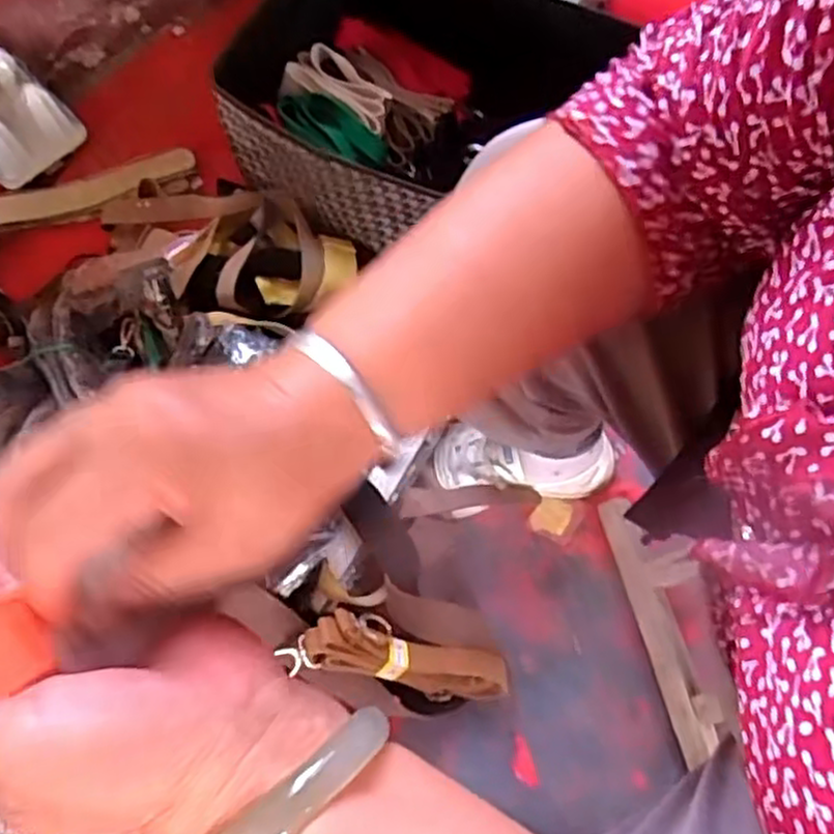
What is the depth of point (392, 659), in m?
0.650
